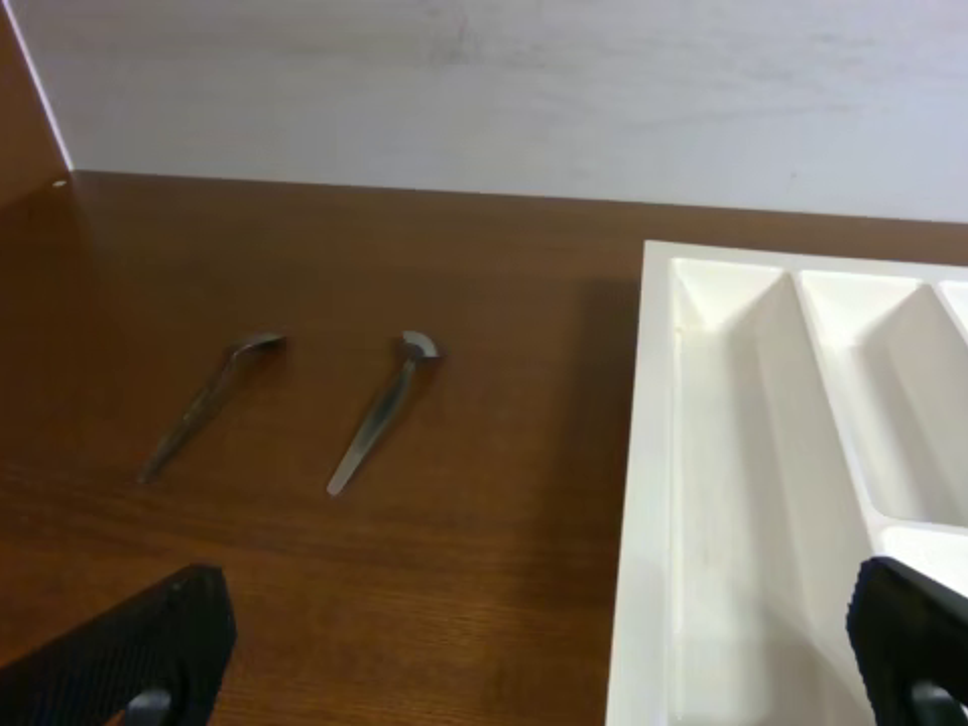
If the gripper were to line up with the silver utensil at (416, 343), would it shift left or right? left
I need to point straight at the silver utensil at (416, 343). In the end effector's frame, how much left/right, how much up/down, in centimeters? left 8.3 / down 9.9
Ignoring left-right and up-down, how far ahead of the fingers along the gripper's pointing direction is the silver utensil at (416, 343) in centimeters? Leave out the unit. 30.9
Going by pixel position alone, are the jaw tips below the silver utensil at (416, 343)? yes
